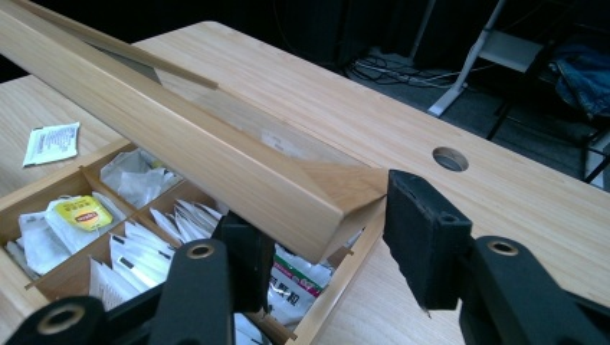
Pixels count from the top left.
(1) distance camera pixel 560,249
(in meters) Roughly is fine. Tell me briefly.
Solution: Roughly 0.3 m from the viewpoint.
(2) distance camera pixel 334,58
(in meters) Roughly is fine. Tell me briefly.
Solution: Roughly 1.8 m from the viewpoint.
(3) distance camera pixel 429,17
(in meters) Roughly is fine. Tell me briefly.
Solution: Roughly 2.0 m from the viewpoint.
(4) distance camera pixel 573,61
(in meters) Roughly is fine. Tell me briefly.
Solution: Roughly 1.2 m from the viewpoint.
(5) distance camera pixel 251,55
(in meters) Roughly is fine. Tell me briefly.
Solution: Roughly 0.6 m from the viewpoint.
